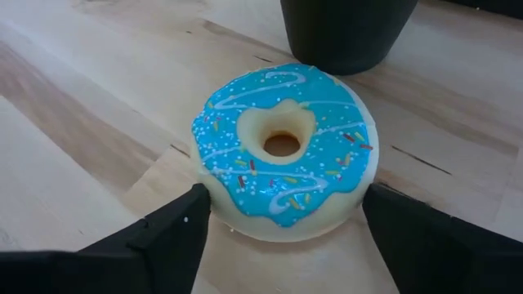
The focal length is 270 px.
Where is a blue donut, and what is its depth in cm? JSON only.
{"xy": [279, 192], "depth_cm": 9.4}
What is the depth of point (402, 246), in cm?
8.2
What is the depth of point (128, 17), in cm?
21.0
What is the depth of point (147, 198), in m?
0.131
